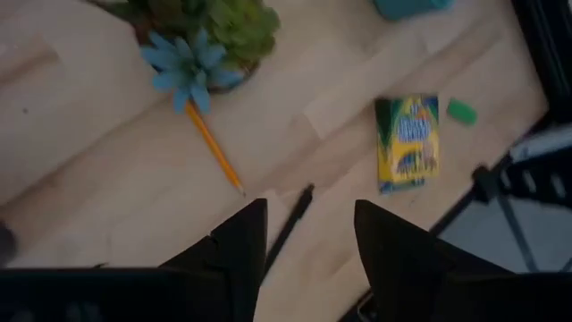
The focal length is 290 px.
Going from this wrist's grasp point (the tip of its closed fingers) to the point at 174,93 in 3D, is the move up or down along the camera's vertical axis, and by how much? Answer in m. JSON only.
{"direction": "up", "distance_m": 0.068}

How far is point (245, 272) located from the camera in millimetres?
72

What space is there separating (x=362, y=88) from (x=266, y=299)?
0.271m

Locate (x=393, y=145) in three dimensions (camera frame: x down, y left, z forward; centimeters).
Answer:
(-2.1, -12.3, 33.7)

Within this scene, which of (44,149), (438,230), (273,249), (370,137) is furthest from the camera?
(438,230)

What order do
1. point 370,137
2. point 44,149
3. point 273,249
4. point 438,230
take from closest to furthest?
point 44,149 → point 273,249 → point 370,137 → point 438,230

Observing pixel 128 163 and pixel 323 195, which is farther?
pixel 323 195

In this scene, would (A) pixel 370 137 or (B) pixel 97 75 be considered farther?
(A) pixel 370 137

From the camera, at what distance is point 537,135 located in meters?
0.440

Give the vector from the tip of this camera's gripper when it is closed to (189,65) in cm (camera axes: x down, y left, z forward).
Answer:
(-8.6, 7.8, 8.8)

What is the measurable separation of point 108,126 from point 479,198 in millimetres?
491

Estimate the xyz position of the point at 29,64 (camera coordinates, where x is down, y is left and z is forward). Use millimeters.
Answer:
(-82, 215, 239)

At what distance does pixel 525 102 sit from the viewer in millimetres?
443

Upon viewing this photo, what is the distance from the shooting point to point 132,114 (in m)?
0.268

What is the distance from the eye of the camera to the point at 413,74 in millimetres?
368

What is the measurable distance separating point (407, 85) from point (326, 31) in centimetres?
12.6

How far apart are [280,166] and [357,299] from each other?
0.207 metres

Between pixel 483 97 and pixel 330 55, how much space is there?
25.2 cm

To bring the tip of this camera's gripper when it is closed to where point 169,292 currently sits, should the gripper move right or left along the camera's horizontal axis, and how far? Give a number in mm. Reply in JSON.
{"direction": "left", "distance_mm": 24}

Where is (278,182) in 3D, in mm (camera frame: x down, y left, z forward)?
(21, 11, 323)

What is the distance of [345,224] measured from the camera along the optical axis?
1.174 feet

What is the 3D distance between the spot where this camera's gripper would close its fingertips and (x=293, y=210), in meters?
0.224

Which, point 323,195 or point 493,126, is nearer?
point 323,195

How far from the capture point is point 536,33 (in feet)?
1.375

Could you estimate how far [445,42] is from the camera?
380mm

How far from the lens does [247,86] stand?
300 millimetres

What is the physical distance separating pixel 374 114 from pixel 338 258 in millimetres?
183
